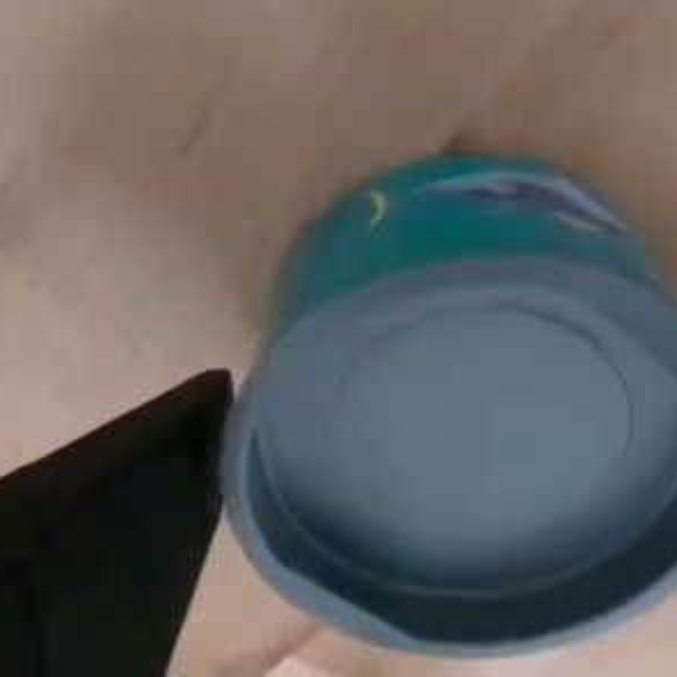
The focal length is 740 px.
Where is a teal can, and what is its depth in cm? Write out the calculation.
Pixel: (488, 449)
Edge pixels: (260, 572), (659, 284)
Size in pixels = √((659 − 260)² + (572 − 284)²) = 492 px
True size ≈ 5.9 cm
Distance = focal length × true size ÷ size in pixels = 740 × 5.9 ÷ 492 = 8.9 cm
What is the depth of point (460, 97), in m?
0.097
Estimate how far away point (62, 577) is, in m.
0.063
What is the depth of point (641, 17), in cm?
9.2
